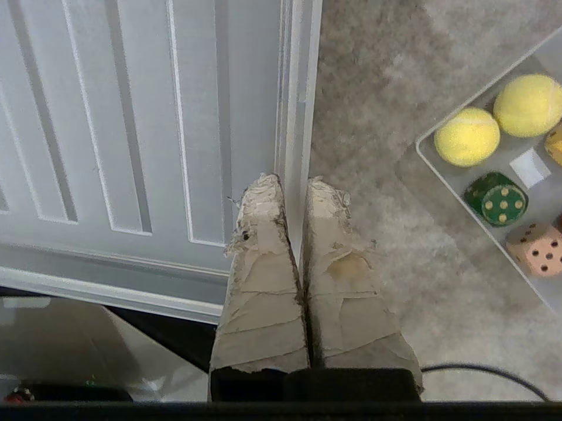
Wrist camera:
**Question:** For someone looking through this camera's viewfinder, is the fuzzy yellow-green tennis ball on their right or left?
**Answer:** right

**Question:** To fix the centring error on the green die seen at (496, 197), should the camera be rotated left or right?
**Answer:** right

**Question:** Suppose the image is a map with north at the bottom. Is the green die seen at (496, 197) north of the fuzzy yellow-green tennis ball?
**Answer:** yes

